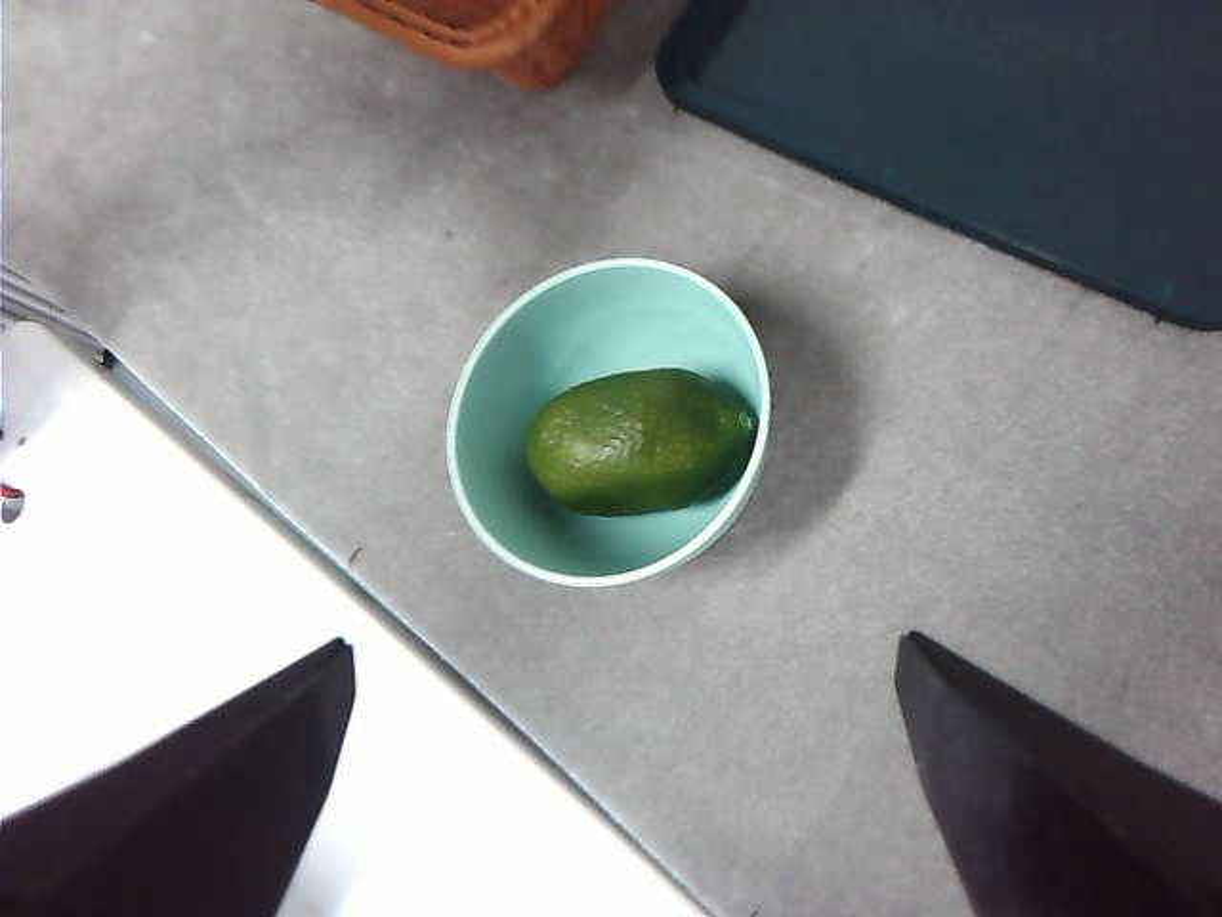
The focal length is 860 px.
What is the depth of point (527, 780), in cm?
33.1
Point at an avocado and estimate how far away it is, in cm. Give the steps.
Position in the image: (636, 442)
Edge pixels: (525, 457), (757, 428)
Apparent span = √((757 − 525)² + (457 − 428)²) = 234 px
Physical span ≈ 8.4 cm
Distance = focal length × physical span ÷ apparent span = 860 × 8.4 ÷ 234 = 30.9 cm
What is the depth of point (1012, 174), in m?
0.324
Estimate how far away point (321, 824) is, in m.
0.356
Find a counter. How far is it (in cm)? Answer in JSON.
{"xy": [287, 230], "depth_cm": 45.4}
